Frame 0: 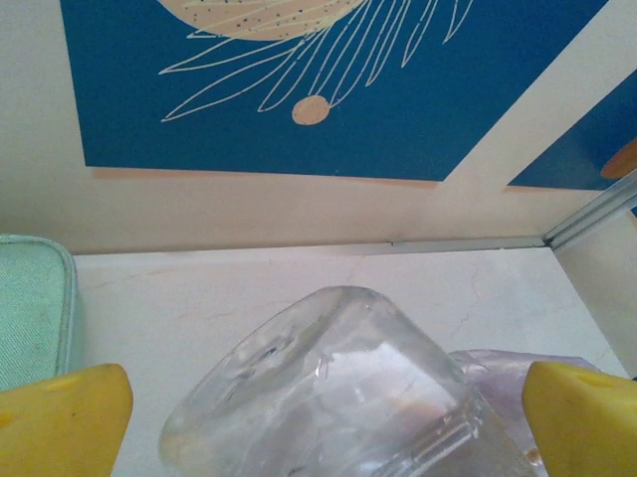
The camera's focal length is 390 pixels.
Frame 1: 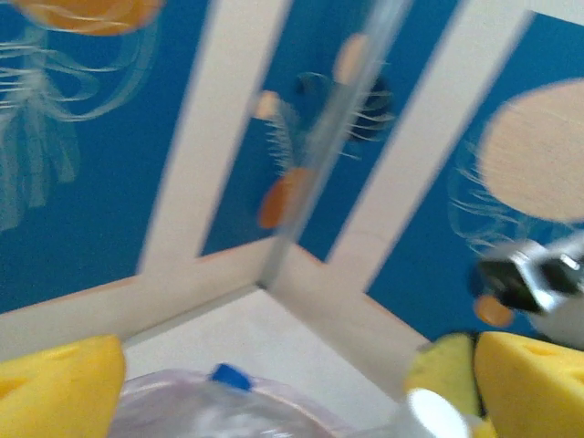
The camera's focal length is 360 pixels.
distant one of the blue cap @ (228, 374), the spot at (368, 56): spot at (368, 56)
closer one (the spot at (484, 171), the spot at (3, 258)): spot at (3, 258)
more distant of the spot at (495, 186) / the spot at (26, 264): spot at (495, 186)
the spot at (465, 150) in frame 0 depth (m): 0.478
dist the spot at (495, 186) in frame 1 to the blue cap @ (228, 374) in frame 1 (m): 0.607
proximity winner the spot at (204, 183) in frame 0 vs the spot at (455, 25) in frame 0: spot at (455, 25) in frame 0
